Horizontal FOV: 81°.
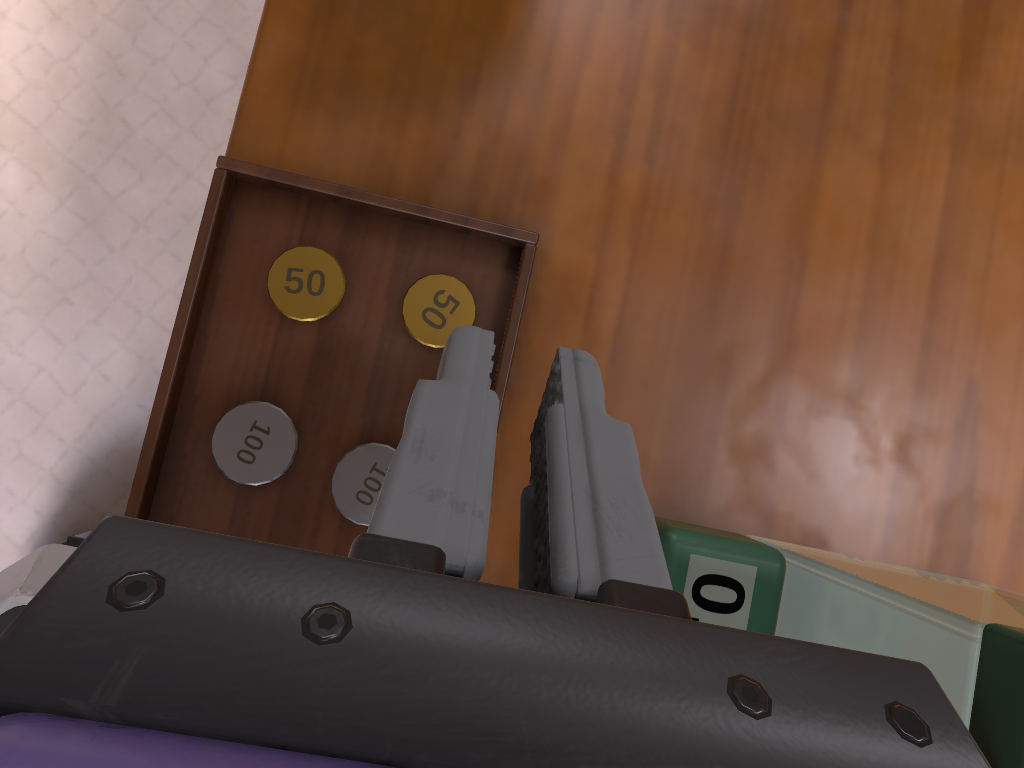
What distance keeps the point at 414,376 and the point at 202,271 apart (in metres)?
0.07

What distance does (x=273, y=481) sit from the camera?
185 mm

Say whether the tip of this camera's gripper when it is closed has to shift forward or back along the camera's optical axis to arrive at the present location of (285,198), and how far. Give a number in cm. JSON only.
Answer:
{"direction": "forward", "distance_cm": 3.7}

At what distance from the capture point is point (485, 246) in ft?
0.64

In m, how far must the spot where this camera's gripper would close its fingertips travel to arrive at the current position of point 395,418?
0.05

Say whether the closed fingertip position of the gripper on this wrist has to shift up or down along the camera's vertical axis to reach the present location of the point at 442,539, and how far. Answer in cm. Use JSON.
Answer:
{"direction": "down", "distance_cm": 2.1}

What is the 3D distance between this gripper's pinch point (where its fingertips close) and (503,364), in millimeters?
33

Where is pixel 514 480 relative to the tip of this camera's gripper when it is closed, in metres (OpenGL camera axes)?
(0.000, -0.031, -0.043)

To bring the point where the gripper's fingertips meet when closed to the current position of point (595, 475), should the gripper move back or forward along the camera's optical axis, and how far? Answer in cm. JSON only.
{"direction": "back", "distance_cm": 4.9}

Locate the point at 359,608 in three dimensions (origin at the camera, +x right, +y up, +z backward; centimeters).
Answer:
(-1.5, -2.2, -6.0)

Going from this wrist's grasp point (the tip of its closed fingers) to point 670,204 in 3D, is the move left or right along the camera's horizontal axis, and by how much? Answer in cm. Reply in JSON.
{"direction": "right", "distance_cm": 5.4}

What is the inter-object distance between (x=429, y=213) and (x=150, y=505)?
0.12m

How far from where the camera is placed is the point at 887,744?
0.06m

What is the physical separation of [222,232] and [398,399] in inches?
2.95

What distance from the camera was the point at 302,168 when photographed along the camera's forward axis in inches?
7.68

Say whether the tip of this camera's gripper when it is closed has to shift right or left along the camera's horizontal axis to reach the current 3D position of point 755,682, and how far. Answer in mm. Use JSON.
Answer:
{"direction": "right", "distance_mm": 25}

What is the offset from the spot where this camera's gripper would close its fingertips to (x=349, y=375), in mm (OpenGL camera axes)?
(-51, 3, -35)

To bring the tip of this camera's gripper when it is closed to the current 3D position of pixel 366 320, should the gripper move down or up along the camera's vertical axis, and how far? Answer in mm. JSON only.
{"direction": "up", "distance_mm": 20}

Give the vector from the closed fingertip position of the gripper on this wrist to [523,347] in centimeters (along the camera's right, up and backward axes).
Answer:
(0.3, 1.2, -4.6)

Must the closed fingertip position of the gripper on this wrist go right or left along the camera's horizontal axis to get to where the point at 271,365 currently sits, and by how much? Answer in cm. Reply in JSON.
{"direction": "left", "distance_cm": 7.5}
